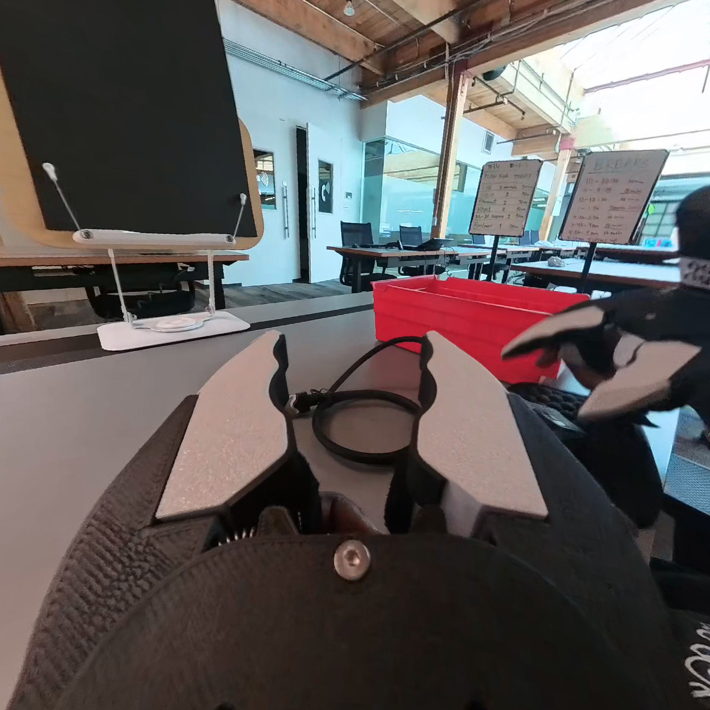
The estimated depth of the table at [95, 422] from the camera is 28.4 cm.
Along the camera's viewing axis, the point at [657, 139] is 469.4 cm out.
Going straight from the point at [694, 110] to the table at [95, 422] covers 726.9 cm.
The photo places the point at [648, 321] at a depth of 23.6 cm.
